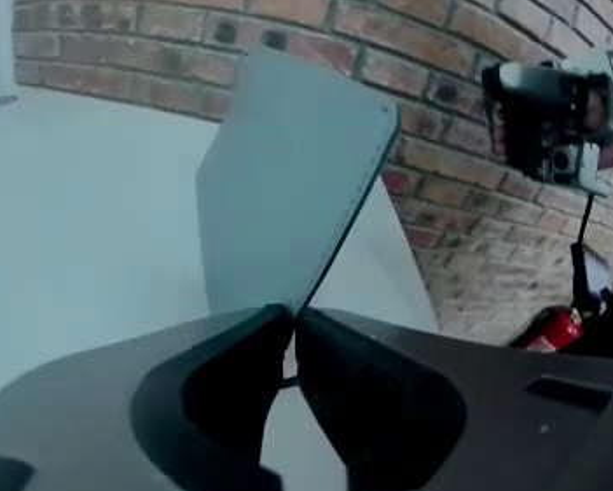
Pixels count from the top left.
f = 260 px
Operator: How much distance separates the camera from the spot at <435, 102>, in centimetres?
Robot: 36 cm
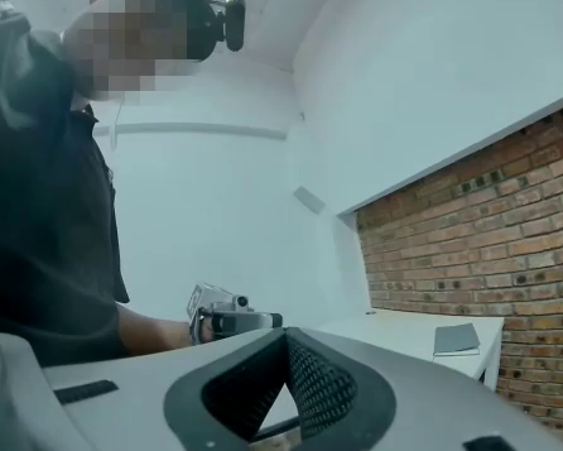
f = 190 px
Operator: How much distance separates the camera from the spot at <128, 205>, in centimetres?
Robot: 94 cm
